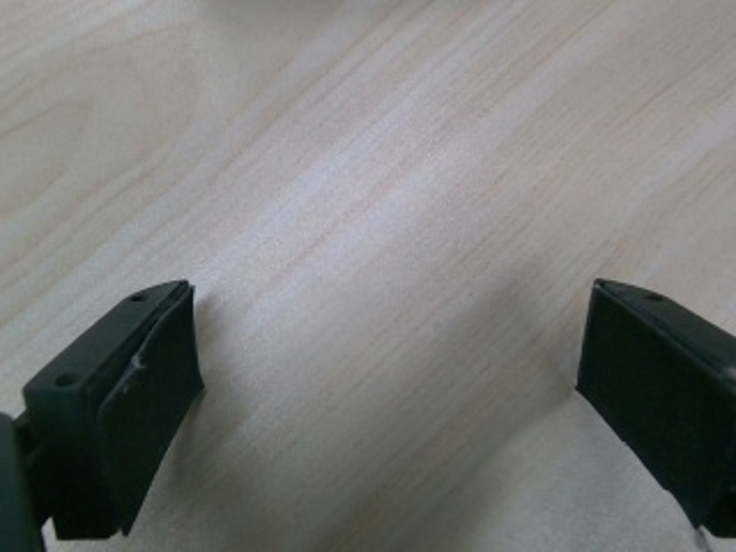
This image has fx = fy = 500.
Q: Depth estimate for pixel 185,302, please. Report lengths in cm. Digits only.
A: 8.4
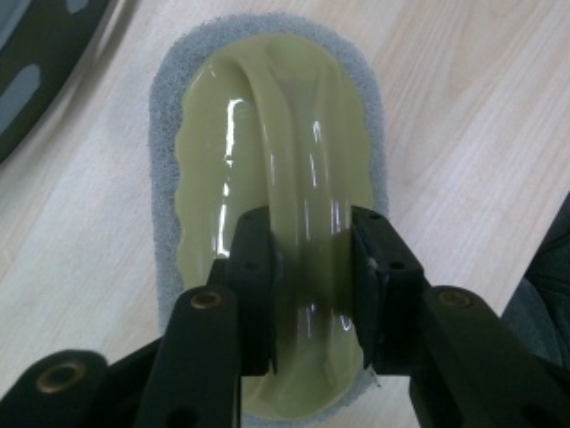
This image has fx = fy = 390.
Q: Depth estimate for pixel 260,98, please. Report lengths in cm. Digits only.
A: 9.3
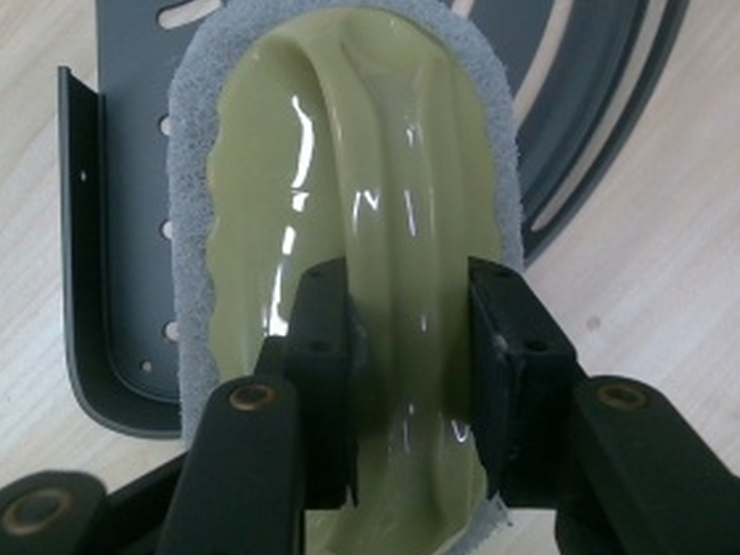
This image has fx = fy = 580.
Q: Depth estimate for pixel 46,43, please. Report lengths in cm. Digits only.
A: 21.2
